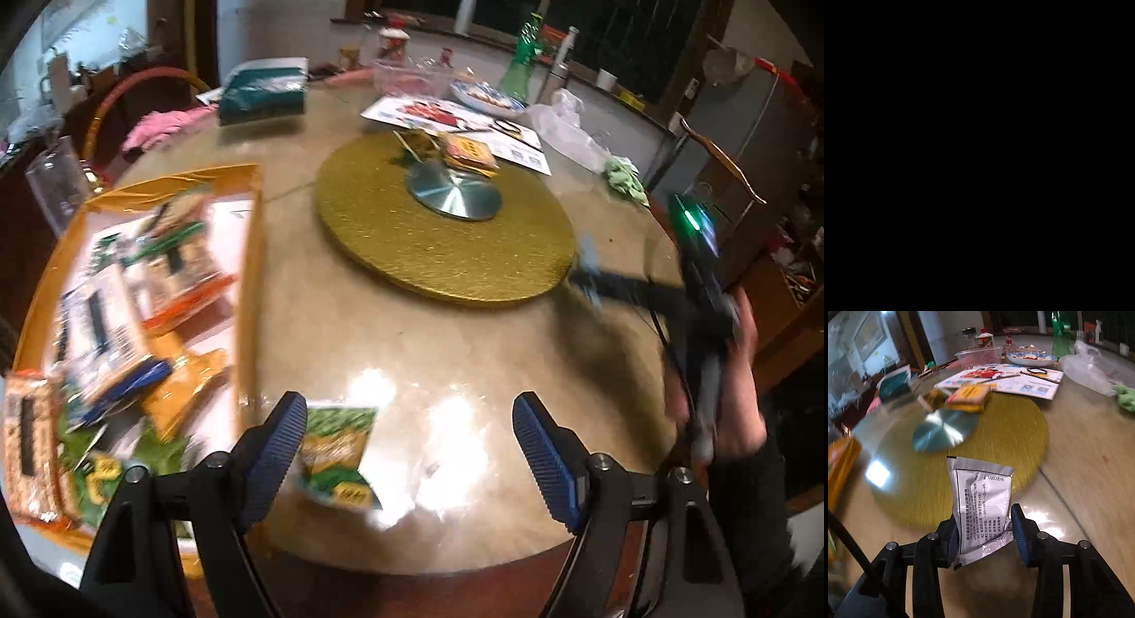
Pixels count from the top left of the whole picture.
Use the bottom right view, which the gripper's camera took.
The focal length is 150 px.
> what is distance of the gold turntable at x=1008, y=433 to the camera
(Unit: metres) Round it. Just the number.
0.19
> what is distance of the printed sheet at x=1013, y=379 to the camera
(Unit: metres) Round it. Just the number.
0.29
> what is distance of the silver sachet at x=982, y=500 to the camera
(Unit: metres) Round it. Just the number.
0.10
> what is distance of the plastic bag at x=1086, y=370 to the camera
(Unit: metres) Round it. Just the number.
0.20
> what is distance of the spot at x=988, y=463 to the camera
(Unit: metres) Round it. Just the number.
0.10
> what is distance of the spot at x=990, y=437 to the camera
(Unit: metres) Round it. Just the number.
0.19
